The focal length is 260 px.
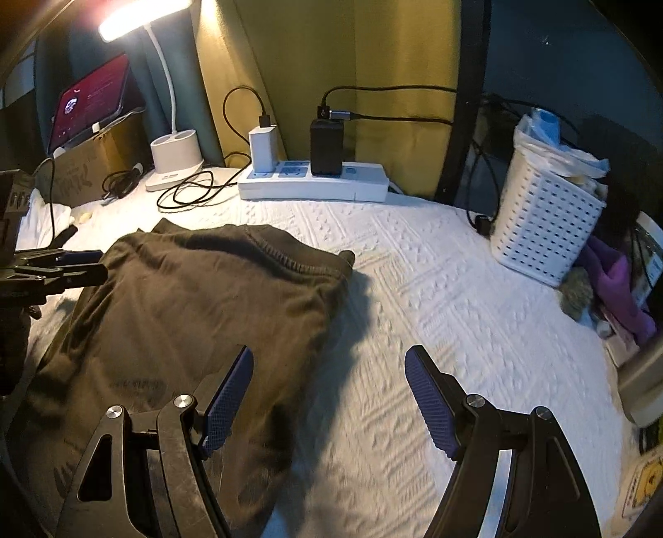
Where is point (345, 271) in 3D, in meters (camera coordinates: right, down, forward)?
(0.012, -0.010, 0.188)

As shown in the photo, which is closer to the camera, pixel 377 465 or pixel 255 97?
pixel 377 465

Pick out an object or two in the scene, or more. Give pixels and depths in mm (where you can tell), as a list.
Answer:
- reddish screen (91, 104)
- white perforated plastic basket (543, 232): 178 mm
- black charger (326, 145): 262 mm
- white power strip (313, 186): 292 mm
- white charger (263, 147): 278 mm

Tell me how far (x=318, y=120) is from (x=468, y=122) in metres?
0.171

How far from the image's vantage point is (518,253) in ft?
0.682

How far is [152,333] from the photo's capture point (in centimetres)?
15.4

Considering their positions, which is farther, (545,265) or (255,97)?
(255,97)

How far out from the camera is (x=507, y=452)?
0.109 m

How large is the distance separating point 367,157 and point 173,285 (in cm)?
28.6

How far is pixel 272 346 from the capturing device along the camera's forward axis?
0.155 metres

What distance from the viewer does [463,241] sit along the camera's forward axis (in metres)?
0.252

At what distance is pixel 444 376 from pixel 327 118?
0.285 m

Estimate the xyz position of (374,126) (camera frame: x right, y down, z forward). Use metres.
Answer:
(0.056, -0.197, 0.272)

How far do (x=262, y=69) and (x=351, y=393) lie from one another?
0.362m

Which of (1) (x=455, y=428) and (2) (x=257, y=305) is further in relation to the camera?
(2) (x=257, y=305)

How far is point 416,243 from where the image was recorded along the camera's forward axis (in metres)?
0.248

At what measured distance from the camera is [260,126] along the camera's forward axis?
0.917 ft

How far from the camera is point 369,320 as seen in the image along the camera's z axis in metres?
0.186
